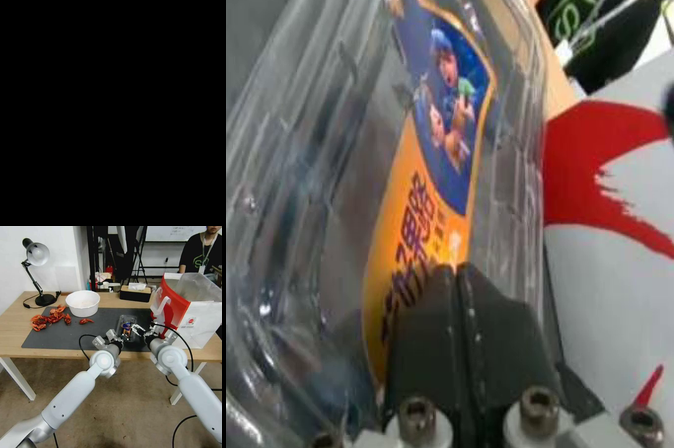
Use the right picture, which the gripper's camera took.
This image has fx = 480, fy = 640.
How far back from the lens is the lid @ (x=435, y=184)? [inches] about 6.4 in
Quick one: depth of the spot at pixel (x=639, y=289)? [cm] about 28.1 cm
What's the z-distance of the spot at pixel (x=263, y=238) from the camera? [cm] about 11.9 cm
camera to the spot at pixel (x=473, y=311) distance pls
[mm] about 126 mm
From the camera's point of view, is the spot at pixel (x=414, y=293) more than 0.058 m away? yes
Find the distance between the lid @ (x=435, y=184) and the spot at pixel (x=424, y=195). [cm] about 0.7 cm
